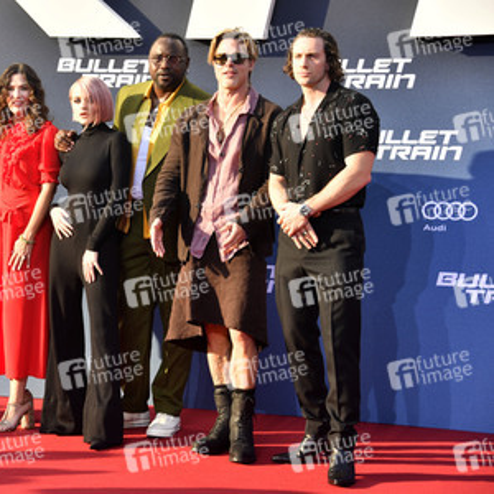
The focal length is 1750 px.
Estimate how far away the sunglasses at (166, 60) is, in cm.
830.0
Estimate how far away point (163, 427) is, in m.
8.081
